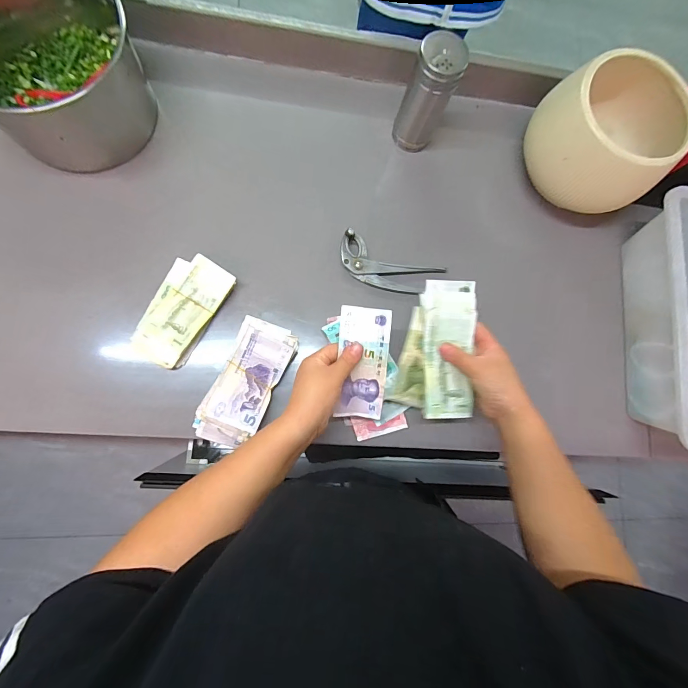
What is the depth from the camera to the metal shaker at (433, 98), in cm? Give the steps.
Edge pixels: (451, 31), (410, 151)
True span across the view ≈ 17.1 cm
Apparent span = √((451 - 410)² + (151 - 31)²) = 127 px
Focal length ≈ 350 px
Distance = focal length · true span / apparent span = 350 · 17.1 / 127 = 47.1 cm
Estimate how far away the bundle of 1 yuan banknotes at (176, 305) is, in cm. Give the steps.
Edge pixels: (213, 261), (146, 360)
True span across the view ≈ 15.7 cm
Apparent span = √((213 - 146)² + (360 - 261)²) = 120 px
Distance = focal length · true span / apparent span = 350 · 15.7 / 120 = 45.8 cm
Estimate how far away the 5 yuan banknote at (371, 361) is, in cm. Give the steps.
Edge pixels: (366, 307), (358, 417)
True span across the view ≈ 13.1 cm
Apparent span = √((366 - 358)² + (417 - 307)²) = 110 px
Distance = focal length · true span / apparent span = 350 · 13.1 / 110 = 41.7 cm
